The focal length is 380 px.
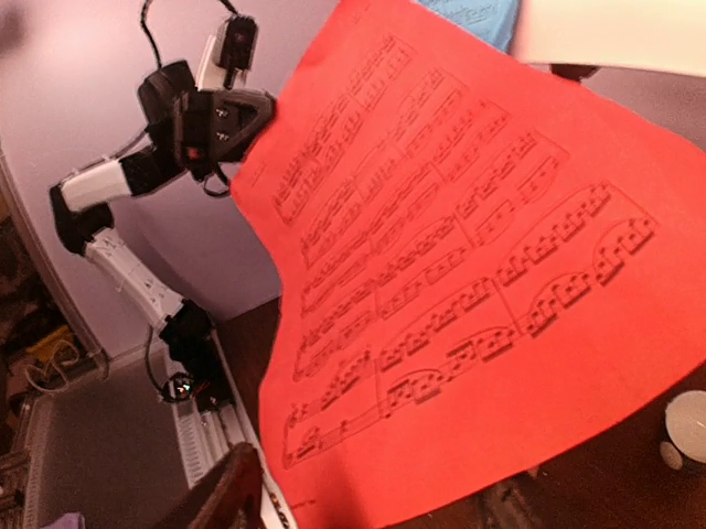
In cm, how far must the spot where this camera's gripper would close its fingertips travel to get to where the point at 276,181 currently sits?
21.9

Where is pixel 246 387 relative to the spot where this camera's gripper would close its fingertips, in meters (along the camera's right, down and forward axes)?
(-0.195, 0.162, 0.510)

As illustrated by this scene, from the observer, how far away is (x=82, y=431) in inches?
21.45

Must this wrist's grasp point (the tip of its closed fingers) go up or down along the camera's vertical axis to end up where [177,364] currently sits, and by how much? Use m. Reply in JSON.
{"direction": "down", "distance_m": 0.156}

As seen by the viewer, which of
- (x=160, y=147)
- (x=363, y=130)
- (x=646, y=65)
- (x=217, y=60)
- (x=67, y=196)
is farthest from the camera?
(x=67, y=196)

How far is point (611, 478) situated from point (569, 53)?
17.58 inches

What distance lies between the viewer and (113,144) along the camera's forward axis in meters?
0.600

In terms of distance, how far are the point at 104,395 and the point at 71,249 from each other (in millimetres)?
340

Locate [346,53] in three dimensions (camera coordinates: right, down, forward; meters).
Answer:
(-0.008, -0.137, 0.220)

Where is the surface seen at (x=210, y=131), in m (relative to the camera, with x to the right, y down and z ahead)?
(-0.129, -0.114, 0.296)

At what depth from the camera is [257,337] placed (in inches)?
28.17

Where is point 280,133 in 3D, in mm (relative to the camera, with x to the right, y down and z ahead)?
(-58, -95, 263)

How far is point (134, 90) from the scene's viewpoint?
583 mm

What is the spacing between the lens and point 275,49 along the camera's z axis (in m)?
0.688

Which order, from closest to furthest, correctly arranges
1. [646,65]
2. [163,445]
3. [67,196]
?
[646,65], [67,196], [163,445]

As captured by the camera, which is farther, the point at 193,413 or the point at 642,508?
the point at 193,413

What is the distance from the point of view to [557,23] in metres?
0.166

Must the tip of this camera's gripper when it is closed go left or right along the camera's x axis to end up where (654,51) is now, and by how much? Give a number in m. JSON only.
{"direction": "right", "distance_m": 0.144}

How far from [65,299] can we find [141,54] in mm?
526

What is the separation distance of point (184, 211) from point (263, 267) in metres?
0.227

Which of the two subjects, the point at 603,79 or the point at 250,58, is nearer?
the point at 250,58

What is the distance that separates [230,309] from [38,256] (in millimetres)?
463

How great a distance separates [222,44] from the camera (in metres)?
0.288

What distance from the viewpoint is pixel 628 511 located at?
27.9 cm

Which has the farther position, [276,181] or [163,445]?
[163,445]

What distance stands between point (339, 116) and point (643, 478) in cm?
50.4

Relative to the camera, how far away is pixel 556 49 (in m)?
0.172
